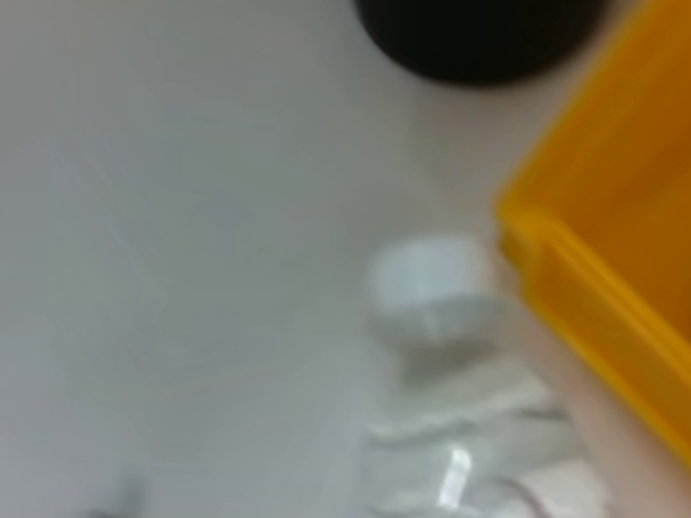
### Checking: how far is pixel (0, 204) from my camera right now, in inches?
Roughly 12.7 in

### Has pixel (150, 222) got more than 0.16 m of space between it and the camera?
Yep

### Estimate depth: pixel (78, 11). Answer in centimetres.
Roughly 34.5 cm

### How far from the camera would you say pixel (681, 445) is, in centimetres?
Roughly 26.7 cm

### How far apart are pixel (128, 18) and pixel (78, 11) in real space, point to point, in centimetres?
Roughly 1.6 cm

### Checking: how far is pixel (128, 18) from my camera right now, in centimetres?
Roughly 34.5 cm

